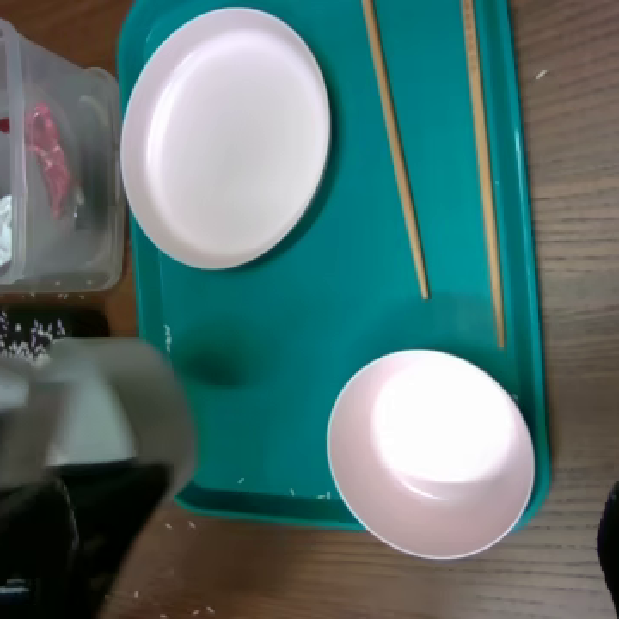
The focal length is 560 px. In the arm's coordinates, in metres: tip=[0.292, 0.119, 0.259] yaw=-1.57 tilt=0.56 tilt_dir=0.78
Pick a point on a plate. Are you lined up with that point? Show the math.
Plate: pixel (226, 136)
Going straight down, the gripper lands at: (515, 350)
Gap right in the image: about -0.210 m
Gap up in the image: about 0.150 m
Image right, in the arm's axes = (cos(yaw), sin(yaw)) = (cos(-1.57), sin(-1.57)) = (0.001, -1.000)
Image up, in the arm's axes = (-sin(yaw), cos(yaw)) = (1.000, 0.001)
Move = gap right * image right + gap up * image up = -0.210 * (0.001, -1.000) + 0.150 * (1.000, 0.001) = (0.150, 0.210) m
New position = tip + move = (0.292, 0.119) + (0.150, 0.210) = (0.442, 0.329) m
Distance to move = sqrt(0.150^2 + 0.210^2) = 0.258 m
Lined up (within 0.02 m)? 0.258 >= 0.02, so no
